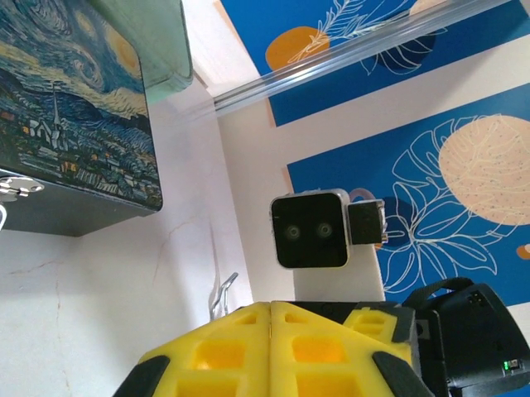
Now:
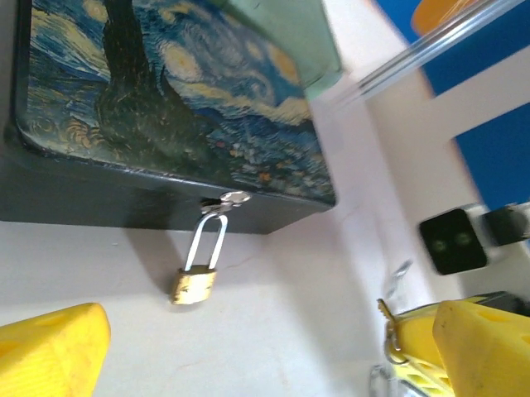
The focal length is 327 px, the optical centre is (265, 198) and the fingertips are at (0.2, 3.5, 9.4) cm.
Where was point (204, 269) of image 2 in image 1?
out of view
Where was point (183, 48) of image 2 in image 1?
out of view
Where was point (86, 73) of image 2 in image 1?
out of view
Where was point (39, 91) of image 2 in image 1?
out of view
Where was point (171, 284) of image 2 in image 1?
out of view
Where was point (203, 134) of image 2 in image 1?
out of view
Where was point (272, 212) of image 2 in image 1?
[80, 209]
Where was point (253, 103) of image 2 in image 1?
[72, 81]
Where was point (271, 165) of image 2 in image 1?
[82, 155]
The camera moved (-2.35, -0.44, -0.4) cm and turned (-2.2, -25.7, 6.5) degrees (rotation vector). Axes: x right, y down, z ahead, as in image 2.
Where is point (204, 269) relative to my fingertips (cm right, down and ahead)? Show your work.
Same point in image 1: out of view, so can't triangulate
Depth by eye ≈ 24.2 cm
Right of the camera = (x − centre x) × depth / focal length = (204 − 265) × 24.2 / 327 = -4.5 cm
Down from the camera = (y − centre y) × depth / focal length = (269 − 198) × 24.2 / 327 = 5.3 cm
Offset = (right, down, depth) − fingertips = (-4.5, 5.3, 24.2) − (0.2, 3.5, 9.4) = (-4.7, 1.8, 14.8) cm
Between the fingers? no
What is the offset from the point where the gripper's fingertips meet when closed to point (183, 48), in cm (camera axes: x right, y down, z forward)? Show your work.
Same point in image 1: out of view, so can't triangulate
Depth by eye ≈ 22.6 cm
Right of the camera = (x − centre x) × depth / focal length = (183 − 265) × 22.6 / 327 = -5.7 cm
Down from the camera = (y − centre y) × depth / focal length = (48 − 198) × 22.6 / 327 = -10.4 cm
Offset = (right, down, depth) − fingertips = (-5.7, -10.4, 22.6) − (0.2, 3.5, 9.4) = (-5.9, -13.9, 13.2) cm
Between the fingers? no
